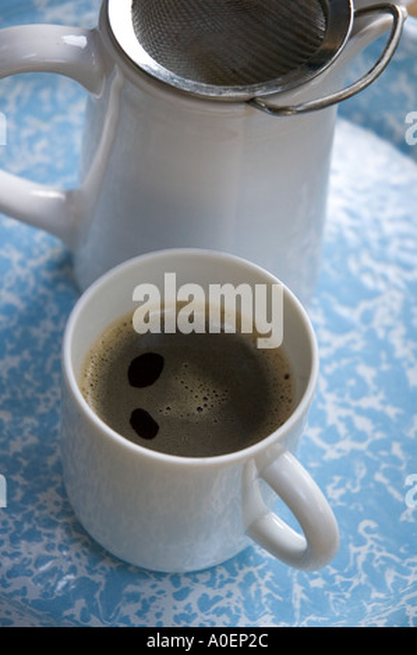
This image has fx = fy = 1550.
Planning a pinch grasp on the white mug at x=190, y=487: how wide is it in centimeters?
approx. 8.5 centimetres

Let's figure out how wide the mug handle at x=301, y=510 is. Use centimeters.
approx. 2.7 centimetres

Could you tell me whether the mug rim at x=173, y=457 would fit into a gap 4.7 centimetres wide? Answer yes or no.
no

